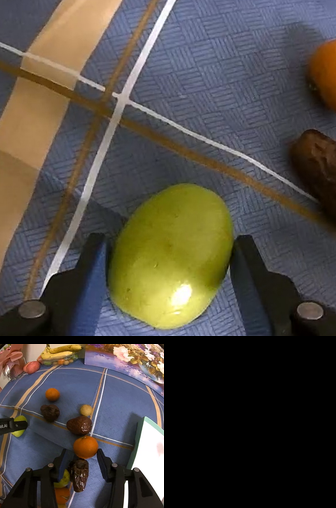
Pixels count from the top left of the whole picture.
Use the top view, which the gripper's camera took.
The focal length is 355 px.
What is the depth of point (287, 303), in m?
0.075
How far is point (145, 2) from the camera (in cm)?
15.3
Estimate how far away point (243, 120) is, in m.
0.148
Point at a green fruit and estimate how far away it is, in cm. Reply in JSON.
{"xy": [169, 256], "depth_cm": 9.9}
